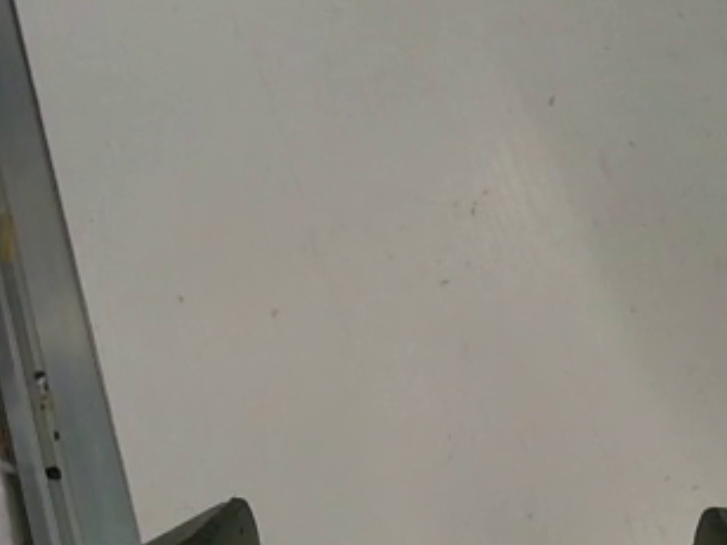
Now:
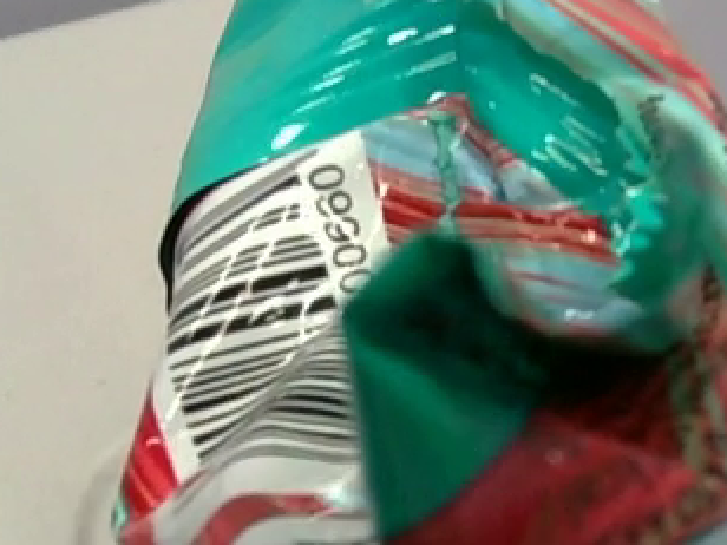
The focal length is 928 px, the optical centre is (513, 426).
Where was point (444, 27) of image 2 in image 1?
out of view
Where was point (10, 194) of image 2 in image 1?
out of view
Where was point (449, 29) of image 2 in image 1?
out of view
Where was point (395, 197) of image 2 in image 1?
out of view
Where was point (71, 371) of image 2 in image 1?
out of view
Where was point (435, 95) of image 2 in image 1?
out of view
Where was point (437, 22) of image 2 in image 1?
out of view
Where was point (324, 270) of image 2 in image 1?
out of view
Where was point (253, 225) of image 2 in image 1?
out of view
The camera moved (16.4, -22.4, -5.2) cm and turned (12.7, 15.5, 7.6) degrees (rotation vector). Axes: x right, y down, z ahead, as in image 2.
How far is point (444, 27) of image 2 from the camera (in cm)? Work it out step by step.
Same point in image 1: out of view, so can't triangulate
Estimated depth: about 7.9 cm
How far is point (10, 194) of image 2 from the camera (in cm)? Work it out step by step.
Same point in image 1: out of view, so can't triangulate
Estimated depth: about 61.7 cm
